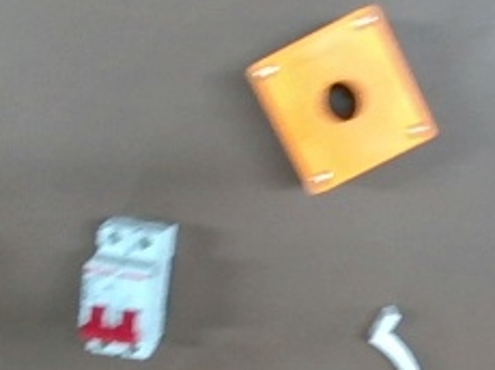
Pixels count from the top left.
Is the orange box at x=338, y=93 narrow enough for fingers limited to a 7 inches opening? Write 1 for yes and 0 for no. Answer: 1
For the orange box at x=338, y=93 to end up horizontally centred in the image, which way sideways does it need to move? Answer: left
